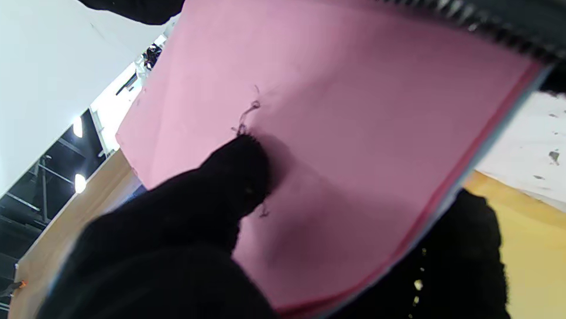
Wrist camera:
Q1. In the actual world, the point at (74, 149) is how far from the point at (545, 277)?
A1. Roughly 498 centimetres in a straight line.

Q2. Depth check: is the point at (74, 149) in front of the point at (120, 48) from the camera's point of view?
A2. nope

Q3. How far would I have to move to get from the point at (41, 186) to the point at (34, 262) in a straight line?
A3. Roughly 320 centimetres in a straight line.

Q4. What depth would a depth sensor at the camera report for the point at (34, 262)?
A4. I'd say 95 centimetres.

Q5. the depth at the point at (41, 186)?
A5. Somewhere near 346 centimetres.

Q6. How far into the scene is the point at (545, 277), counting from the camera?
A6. 38 centimetres from the camera.

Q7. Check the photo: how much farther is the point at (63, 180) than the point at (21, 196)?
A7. by 83 centimetres

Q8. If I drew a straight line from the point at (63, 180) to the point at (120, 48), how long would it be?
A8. It's about 363 centimetres.

